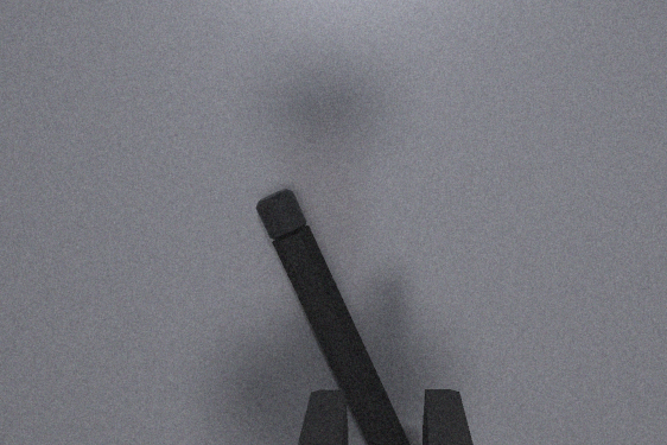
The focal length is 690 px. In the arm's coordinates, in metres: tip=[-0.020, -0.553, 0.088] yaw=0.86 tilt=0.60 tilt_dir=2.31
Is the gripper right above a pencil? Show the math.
Pencil: pixel (336, 331)
Where the gripper would land if lowered vertically: (372, 339)
Error right in the image ≈ -0.008 m
Error up in the image ≈ 0.005 m
Image right, in the arm's axes = (cos(yaw), sin(yaw)) = (cos(0.86), sin(0.86)) = (0.652, 0.758)
Image up, in the arm's axes = (-sin(yaw), cos(yaw)) = (-0.758, 0.652)
Move = error right × image right + error up × image up = -0.008 × (0.652, 0.758) + 0.005 × (-0.758, 0.652) = (-0.009, -0.003) m
Target = tip + move = (-0.020, -0.553) + (-0.009, -0.003) = (-0.029, -0.556) m
Distance to move = √((-0.009)² + (-0.003)²) = 0.009 m
Lined up (within 0.02 m)? 0.009 < 0.02, so yes
